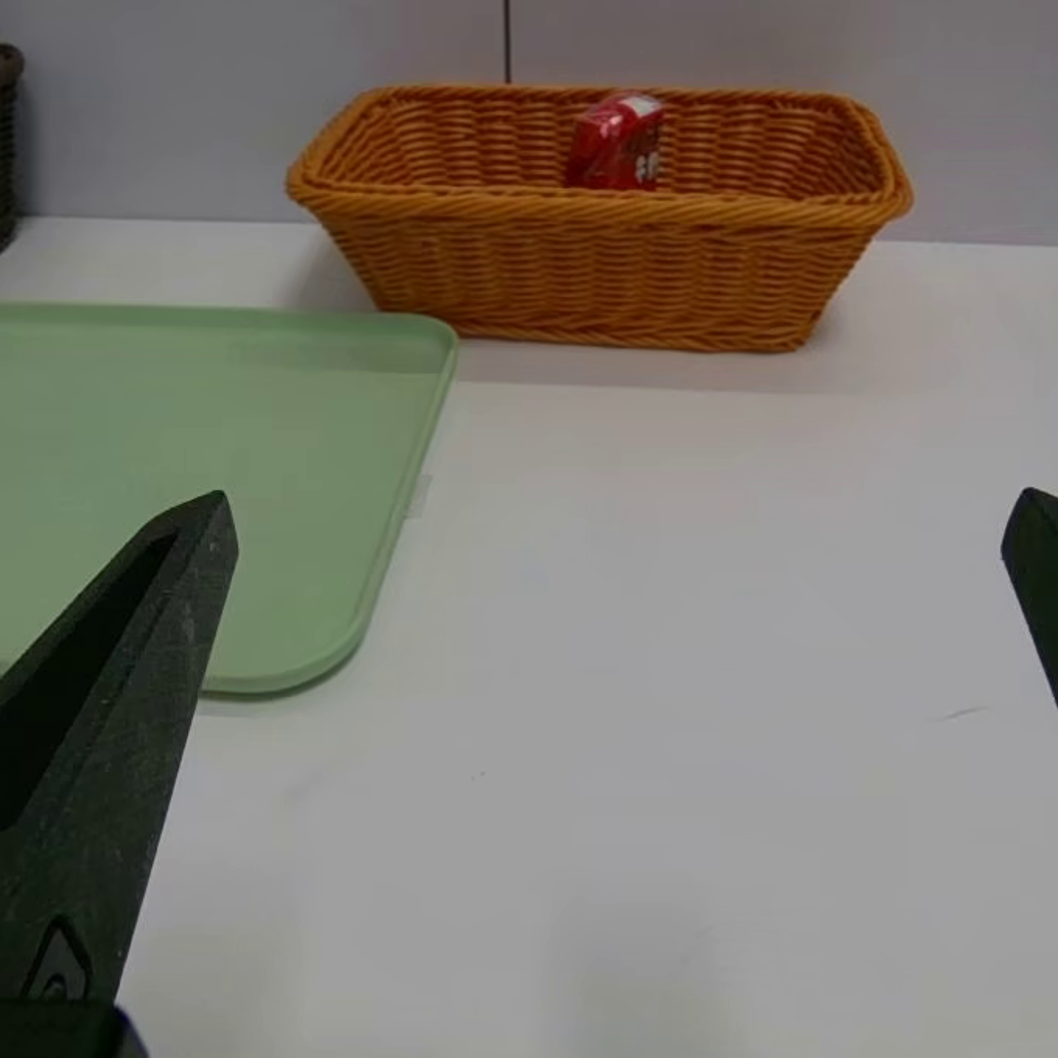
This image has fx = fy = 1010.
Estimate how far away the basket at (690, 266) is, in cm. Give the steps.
Actual span ≈ 25.6 cm
Edge pixels: (312, 212), (885, 223)
Span in the image = √((885 - 312)² + (223 - 212)²) = 573 px
Distance = focal length × actual span / span in the image = 1010 × 25.6 / 573 = 45.1 cm
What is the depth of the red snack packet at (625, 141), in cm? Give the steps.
Actual span ≈ 4.6 cm
Edge pixels: (574, 137), (658, 144)
Span in the image = √((658 - 574)² + (144 - 137)²) = 84 px
Distance = focal length × actual span / span in the image = 1010 × 4.6 / 84 = 55.3 cm
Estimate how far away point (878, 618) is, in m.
0.358
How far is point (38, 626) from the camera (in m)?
0.357
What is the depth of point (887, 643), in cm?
34.8
